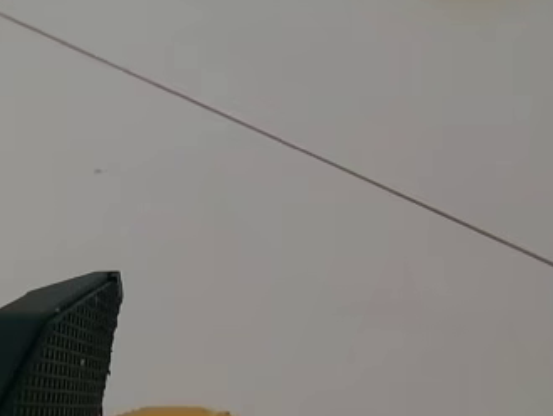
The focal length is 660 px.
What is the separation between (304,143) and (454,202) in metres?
0.09

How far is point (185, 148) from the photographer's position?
1.217 ft

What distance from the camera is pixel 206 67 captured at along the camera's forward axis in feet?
1.44

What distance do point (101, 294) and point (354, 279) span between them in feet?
0.67

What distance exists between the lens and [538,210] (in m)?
0.32

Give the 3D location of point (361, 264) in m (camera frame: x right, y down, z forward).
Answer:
(0.038, 0.025, 0.296)

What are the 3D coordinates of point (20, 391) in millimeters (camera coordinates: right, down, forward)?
(-26, 19, 68)

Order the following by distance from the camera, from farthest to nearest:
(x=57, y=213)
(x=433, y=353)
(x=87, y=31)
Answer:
(x=87, y=31) > (x=57, y=213) > (x=433, y=353)

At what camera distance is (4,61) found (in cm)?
46.7

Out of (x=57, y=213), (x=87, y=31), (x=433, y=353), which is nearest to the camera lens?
(x=433, y=353)

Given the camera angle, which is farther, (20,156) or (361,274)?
(20,156)

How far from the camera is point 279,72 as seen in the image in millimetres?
429

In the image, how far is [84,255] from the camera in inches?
12.22

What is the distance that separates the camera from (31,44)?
48.4 cm

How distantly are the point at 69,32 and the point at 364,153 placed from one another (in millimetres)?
262

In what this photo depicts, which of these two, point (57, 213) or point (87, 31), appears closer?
point (57, 213)

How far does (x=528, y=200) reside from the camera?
321 mm

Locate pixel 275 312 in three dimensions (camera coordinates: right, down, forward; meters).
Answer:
(0.000, 0.044, 0.277)

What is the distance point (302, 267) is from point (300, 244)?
0.01m

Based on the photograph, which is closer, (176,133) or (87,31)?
(176,133)

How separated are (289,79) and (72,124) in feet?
0.44

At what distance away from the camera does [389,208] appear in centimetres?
32.3

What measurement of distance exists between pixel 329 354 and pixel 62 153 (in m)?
0.20
